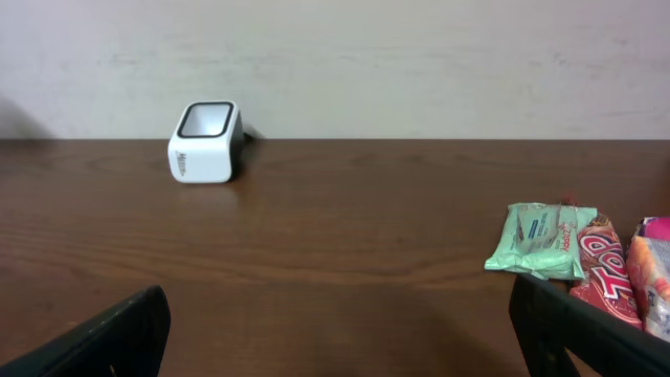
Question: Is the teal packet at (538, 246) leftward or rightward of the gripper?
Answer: Right.

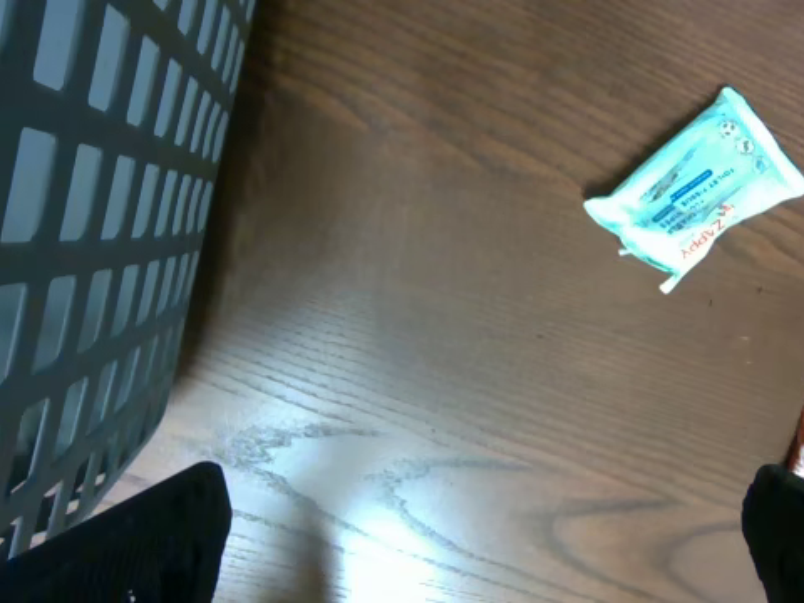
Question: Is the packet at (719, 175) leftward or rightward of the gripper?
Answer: Right.

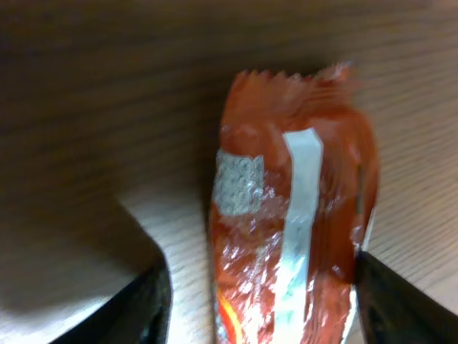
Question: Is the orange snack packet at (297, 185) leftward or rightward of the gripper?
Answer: Right.

